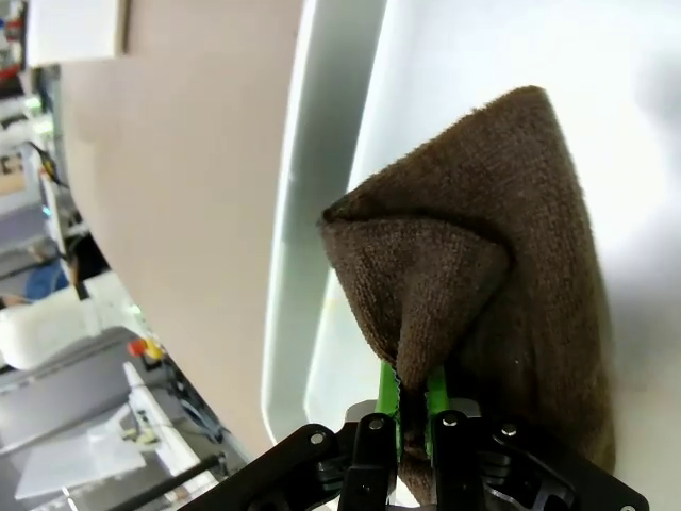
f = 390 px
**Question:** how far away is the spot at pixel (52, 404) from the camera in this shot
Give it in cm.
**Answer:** 241.6 cm

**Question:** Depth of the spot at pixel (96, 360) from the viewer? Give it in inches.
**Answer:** 108.1 in

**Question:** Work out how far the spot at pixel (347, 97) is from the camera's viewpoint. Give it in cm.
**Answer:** 13.9 cm

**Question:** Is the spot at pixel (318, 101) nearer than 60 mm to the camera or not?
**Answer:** nope

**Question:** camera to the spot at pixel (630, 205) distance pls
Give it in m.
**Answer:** 0.087 m

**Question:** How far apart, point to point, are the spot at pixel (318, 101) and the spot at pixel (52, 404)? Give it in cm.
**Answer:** 342.7 cm

